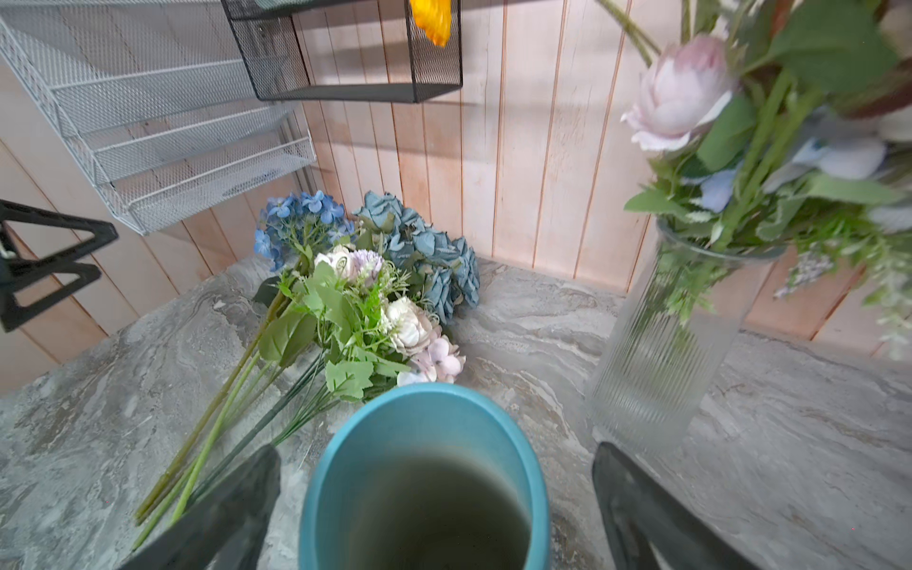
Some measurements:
> For alignment with the thick green stem at (216, 428), what lateral step should the arm take? Round it. Answer in a sentence.
In the left-right direction, the thick green stem at (216, 428) is displaced from the claw by 23 centimeters left.
> find the forward offset of the thick green stem at (216, 428) from the fingertips along the gripper's pointing direction
Round it. Answer in a sentence.
In the pointing direction, the distance still to close between the jaws and the thick green stem at (216, 428) is 18 centimeters.
> Is the blue vase at (422, 418) less than 4 centimeters from the gripper's fingertips? Answer yes or no.
Yes
